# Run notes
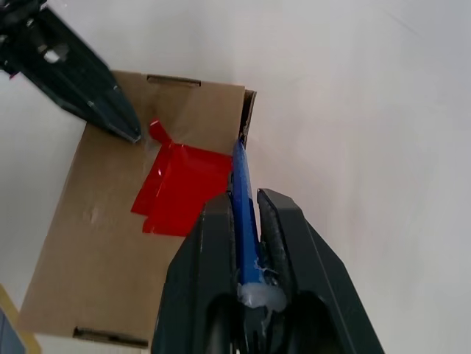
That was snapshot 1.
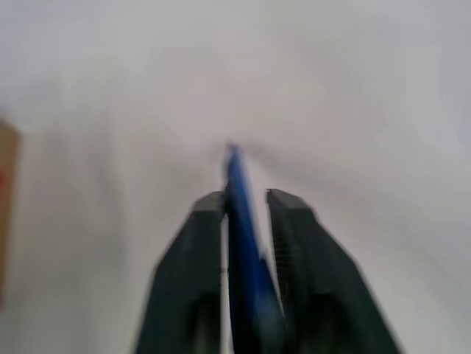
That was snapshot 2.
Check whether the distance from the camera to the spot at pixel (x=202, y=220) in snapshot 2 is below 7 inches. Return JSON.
{"answer": true}

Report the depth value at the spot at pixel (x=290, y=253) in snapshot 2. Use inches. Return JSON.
{"answer_in": 2.6}

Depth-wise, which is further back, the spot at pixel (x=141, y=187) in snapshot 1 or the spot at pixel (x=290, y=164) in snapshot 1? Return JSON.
{"answer": "spot at pixel (x=290, y=164) in snapshot 1"}

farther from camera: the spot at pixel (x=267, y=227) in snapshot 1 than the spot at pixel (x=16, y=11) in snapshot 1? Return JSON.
{"answer": false}

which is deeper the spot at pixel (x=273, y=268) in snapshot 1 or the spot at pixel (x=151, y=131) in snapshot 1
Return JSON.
{"answer": "spot at pixel (x=151, y=131) in snapshot 1"}

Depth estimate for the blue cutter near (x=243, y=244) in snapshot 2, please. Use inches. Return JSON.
{"answer_in": 3.3}

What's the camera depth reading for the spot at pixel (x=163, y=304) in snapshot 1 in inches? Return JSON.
{"answer_in": 2.3}

